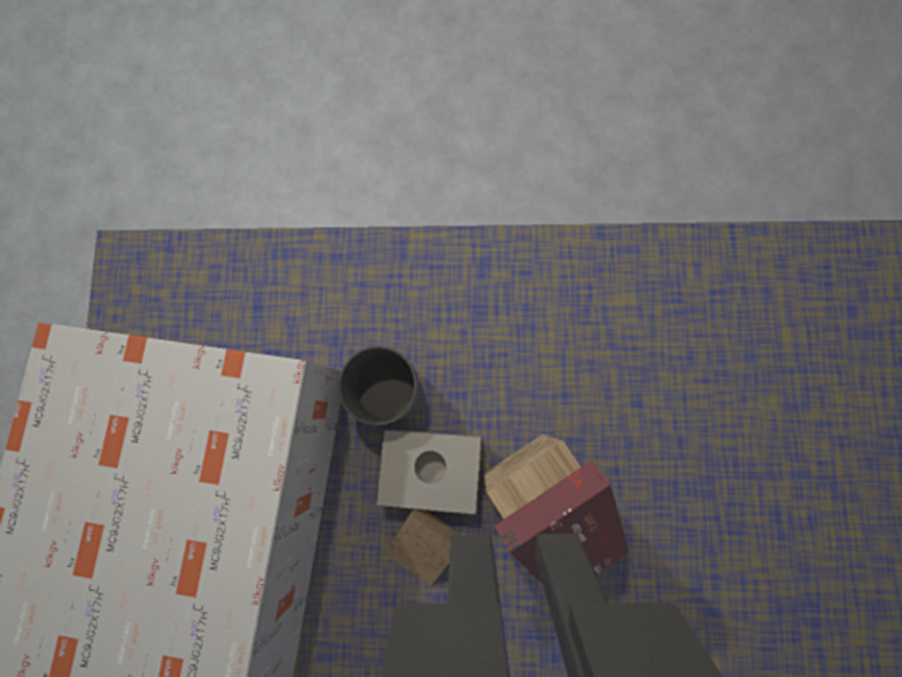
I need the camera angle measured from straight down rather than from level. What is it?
9 degrees

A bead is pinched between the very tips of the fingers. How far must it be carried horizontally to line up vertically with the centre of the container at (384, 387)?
100 millimetres

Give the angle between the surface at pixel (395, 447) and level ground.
0 degrees

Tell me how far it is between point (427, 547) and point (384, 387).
124 millimetres

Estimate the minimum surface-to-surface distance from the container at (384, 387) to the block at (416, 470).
5 millimetres

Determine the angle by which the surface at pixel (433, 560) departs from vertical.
47 degrees

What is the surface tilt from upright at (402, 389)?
90 degrees

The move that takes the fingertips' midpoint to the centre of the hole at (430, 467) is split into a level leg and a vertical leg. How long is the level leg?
45 millimetres

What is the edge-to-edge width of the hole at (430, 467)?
24 millimetres

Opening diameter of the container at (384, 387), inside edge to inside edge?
54 millimetres

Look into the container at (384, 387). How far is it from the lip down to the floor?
41 millimetres

